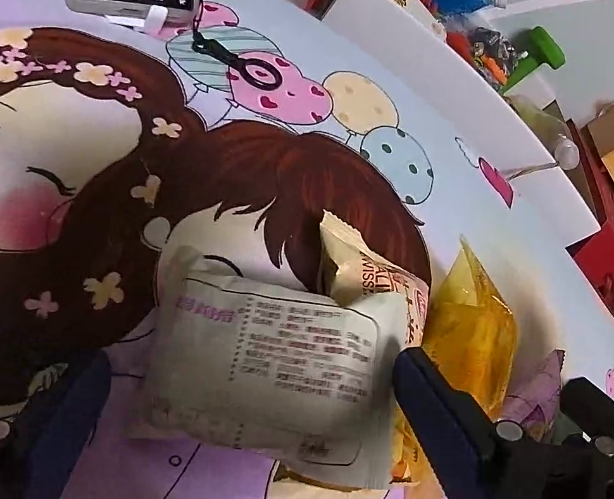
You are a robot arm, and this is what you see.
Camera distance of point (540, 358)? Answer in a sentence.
From the look of it, point (540, 358) is 25.9 centimeters from the camera.

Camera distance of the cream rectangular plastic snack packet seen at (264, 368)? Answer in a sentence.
From the look of it, the cream rectangular plastic snack packet seen at (264, 368) is 10.5 centimeters from the camera.

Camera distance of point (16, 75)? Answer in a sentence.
From the look of it, point (16, 75) is 11.7 centimeters from the camera.

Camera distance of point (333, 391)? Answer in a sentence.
From the look of it, point (333, 391) is 10.3 centimeters from the camera.

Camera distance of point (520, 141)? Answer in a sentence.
From the look of it, point (520, 141) is 34.5 centimeters from the camera.

